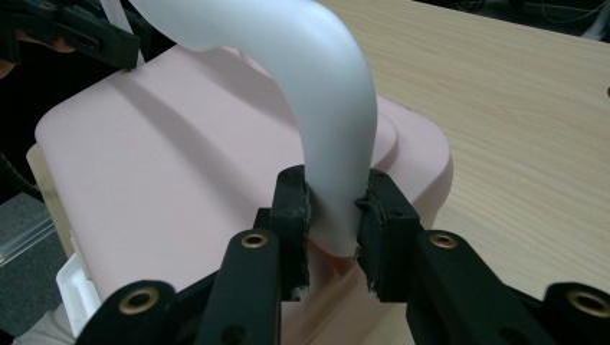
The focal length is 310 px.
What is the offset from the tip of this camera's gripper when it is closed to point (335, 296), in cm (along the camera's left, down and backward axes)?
(-0.1, 3.2, 1.1)

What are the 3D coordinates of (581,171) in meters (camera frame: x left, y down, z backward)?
(-0.247, -0.001, -0.275)

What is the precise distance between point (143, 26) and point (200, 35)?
14.6 cm

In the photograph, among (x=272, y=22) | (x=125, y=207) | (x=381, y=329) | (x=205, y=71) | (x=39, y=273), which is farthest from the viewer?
(x=39, y=273)

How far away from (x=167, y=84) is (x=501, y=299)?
7.99 inches

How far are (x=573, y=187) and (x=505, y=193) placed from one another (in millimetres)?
55

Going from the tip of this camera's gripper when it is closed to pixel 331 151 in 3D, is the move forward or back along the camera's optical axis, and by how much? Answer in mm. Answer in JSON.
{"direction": "back", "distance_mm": 30}

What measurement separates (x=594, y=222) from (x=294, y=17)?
0.987 ft

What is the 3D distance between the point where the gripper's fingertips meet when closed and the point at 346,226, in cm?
2.0

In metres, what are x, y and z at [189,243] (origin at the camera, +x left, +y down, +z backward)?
(0.040, 0.025, -0.109)

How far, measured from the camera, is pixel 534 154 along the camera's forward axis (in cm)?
29.3

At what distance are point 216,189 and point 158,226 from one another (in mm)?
27

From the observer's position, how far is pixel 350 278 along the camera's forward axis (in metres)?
0.10

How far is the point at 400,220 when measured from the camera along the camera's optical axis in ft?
0.24

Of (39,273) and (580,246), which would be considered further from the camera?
(39,273)

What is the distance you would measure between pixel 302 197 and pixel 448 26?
0.48 meters

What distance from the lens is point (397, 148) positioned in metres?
0.16

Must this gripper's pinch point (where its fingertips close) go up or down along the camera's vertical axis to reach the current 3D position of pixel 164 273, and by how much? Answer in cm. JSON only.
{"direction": "down", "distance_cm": 2.4}

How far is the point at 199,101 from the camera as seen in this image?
185mm

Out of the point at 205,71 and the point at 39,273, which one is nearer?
the point at 205,71

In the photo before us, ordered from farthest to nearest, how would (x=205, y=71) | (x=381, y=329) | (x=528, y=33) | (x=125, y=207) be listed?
(x=528, y=33)
(x=381, y=329)
(x=205, y=71)
(x=125, y=207)

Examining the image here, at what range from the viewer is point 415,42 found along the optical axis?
440mm

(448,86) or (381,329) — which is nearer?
(381,329)

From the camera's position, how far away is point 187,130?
172 mm

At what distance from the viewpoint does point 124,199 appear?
0.14 meters

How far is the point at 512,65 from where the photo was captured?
376mm

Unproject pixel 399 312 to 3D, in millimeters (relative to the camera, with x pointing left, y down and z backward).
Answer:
(-70, 103, -229)
